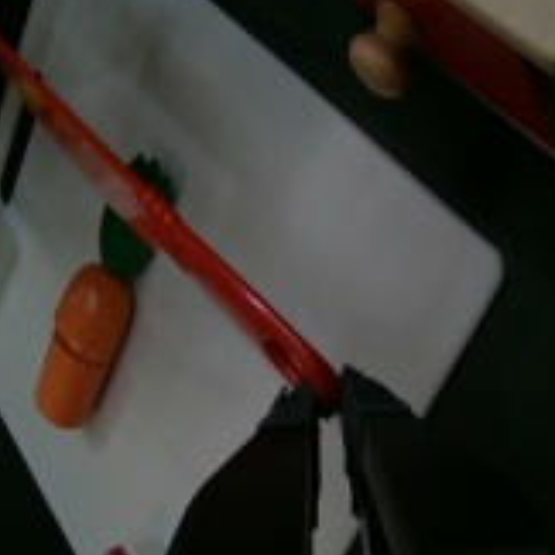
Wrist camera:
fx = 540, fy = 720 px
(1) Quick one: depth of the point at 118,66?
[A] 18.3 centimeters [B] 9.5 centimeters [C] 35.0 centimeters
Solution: C
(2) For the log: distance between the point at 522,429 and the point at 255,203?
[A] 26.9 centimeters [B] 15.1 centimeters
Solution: B
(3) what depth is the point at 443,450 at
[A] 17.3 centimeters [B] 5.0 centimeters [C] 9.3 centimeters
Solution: C
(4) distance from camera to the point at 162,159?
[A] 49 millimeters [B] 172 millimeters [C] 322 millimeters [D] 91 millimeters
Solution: C
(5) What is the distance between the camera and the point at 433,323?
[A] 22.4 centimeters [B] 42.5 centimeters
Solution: A
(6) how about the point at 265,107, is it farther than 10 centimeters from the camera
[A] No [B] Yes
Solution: B
